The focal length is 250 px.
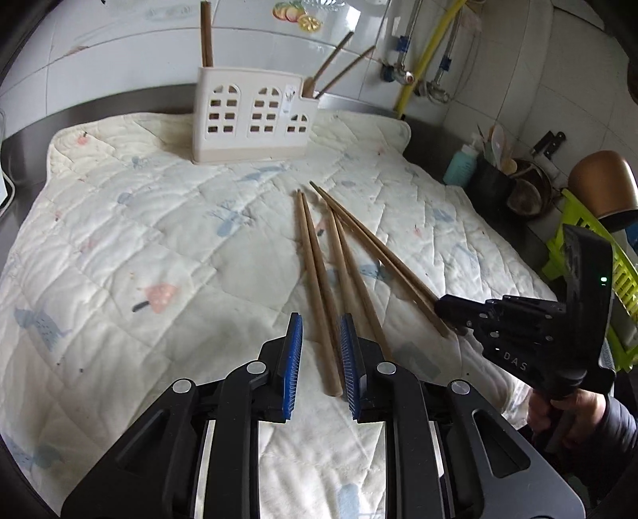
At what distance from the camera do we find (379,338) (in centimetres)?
16.9

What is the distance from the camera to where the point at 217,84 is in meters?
0.236

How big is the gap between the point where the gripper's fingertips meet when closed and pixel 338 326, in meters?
0.043

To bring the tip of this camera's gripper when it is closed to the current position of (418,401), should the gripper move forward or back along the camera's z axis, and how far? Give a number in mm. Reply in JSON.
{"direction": "back", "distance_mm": 71}

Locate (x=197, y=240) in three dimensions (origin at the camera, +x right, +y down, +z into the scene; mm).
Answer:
(-110, -16, 198)

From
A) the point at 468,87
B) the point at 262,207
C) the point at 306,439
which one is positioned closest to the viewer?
the point at 306,439

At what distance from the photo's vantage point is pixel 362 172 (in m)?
0.412

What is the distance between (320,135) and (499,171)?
41.1cm

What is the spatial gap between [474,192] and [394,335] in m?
0.510

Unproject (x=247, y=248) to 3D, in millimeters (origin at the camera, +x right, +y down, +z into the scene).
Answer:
(-65, -9, 206)

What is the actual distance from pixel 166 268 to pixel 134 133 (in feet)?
0.982

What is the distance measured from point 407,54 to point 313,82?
323 mm

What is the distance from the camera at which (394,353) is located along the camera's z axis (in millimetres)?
164

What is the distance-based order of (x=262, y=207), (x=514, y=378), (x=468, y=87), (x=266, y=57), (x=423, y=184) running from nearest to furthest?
(x=514, y=378) < (x=262, y=207) < (x=266, y=57) < (x=423, y=184) < (x=468, y=87)

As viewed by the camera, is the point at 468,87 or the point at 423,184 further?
the point at 468,87

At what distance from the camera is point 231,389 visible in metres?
0.064

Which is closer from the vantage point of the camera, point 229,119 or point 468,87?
point 229,119

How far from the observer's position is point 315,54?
0.351m

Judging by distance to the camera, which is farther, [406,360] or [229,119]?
[229,119]

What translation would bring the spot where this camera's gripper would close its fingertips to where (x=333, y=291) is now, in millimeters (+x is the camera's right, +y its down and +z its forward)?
(10, -9, 65)

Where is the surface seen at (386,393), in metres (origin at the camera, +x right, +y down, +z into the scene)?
(0.021, 0.043, 0.068)

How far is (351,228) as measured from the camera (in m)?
0.264

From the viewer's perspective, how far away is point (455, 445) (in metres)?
0.045

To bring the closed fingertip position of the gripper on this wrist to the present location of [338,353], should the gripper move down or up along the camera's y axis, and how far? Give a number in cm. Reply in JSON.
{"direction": "down", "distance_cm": 2.8}

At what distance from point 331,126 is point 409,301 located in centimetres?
39.1

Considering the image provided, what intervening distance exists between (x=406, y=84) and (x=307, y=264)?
1.497 ft

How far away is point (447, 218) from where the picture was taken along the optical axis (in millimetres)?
359
